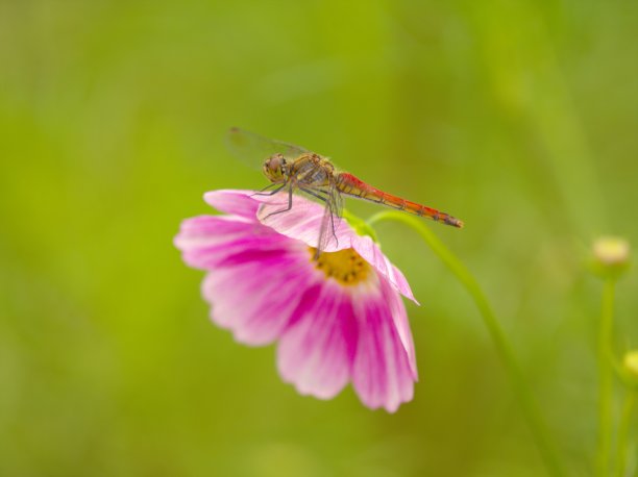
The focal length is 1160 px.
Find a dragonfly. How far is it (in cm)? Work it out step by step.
Position in the image: (317, 181)
Edges: (227, 144), (461, 227)
Span in the image = √((461 − 227)² + (227 − 144)²) = 248 px
Real span ≈ 4.9 cm
Distance from the camera = focal length × real span ÷ span in the image = 1160 × 4.9 ÷ 248 = 22.9 cm
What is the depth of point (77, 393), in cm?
30.5
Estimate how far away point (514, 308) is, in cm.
31.6
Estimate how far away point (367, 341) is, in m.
0.231
